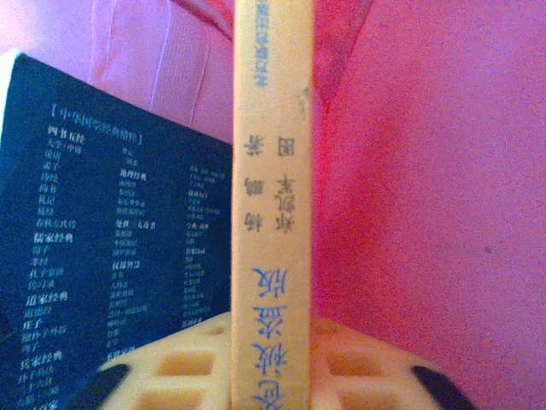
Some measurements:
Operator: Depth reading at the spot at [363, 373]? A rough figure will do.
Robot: 7 cm from the camera.
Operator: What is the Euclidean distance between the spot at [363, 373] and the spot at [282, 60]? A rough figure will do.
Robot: Roughly 7 cm.
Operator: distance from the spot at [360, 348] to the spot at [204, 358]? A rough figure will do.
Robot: Around 3 cm, point to point.
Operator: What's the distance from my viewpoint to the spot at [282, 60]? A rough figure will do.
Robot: Depth: 5 cm.
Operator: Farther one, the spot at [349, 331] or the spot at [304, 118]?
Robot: Farther: the spot at [349, 331]
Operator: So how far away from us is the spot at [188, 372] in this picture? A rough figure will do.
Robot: I'd say 7 cm.
